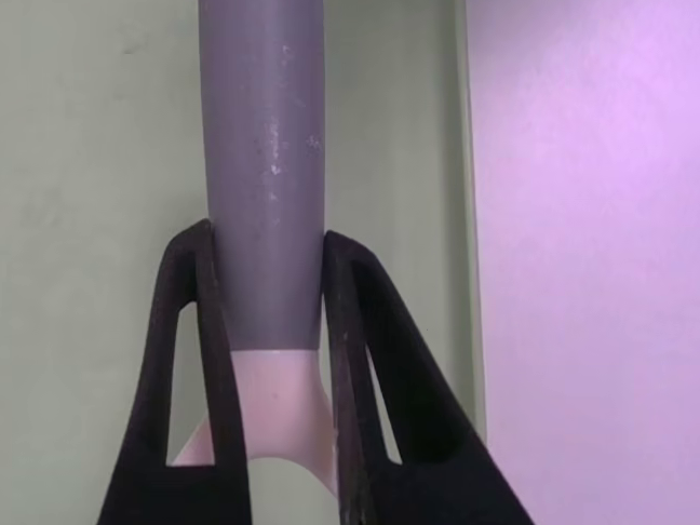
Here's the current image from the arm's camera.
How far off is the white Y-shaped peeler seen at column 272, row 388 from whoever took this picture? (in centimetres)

Roughly 11.7 centimetres from the viewpoint.

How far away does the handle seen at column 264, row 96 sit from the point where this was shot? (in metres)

Close to 0.117 metres.

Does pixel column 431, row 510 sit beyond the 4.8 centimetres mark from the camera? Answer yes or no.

Yes

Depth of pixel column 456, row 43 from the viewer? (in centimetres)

The depth is 23.8 centimetres.

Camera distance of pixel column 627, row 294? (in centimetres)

Approximately 23.3 centimetres.

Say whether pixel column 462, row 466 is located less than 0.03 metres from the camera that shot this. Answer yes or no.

No

